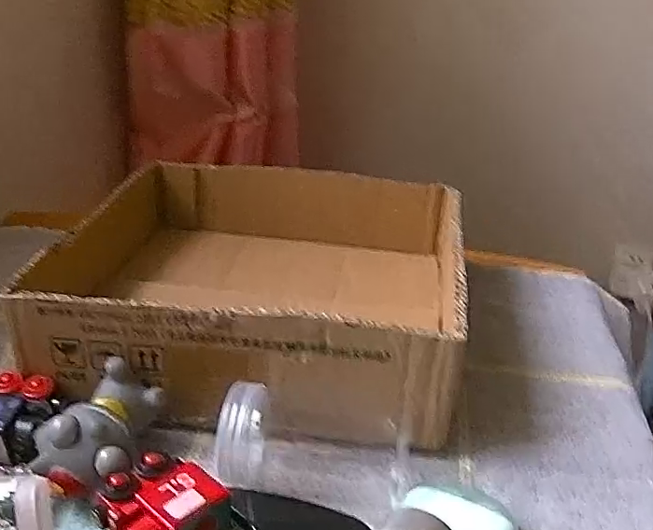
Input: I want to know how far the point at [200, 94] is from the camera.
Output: 90.8 centimetres
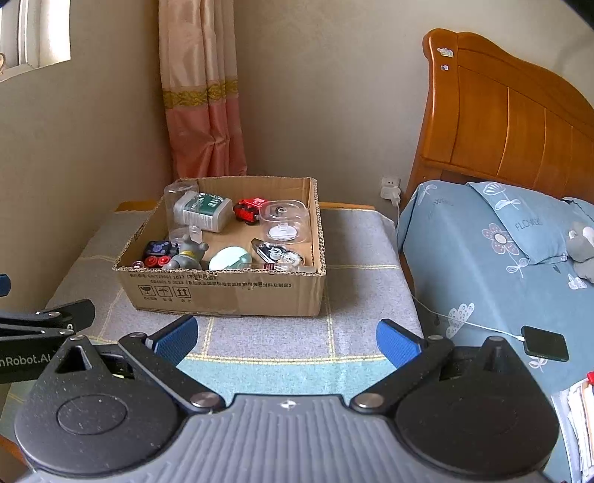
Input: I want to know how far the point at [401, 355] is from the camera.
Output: 10.3 centimetres
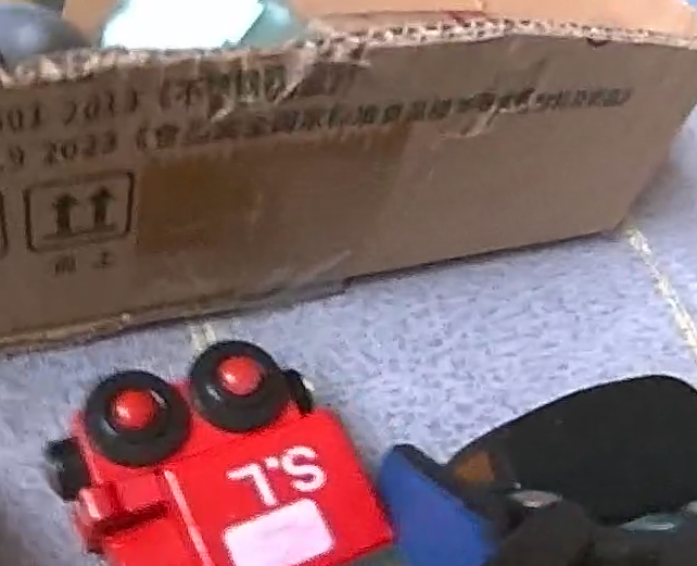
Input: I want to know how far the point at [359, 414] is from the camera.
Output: 18.6 centimetres
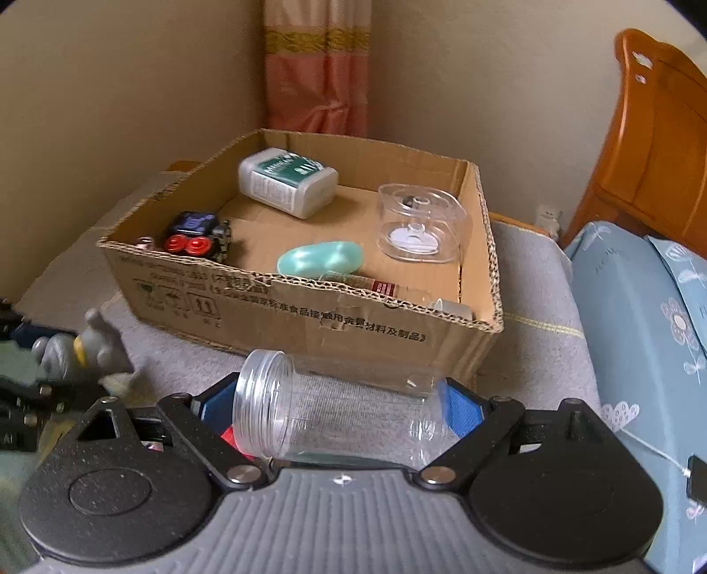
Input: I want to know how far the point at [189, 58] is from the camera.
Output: 40.6 centimetres
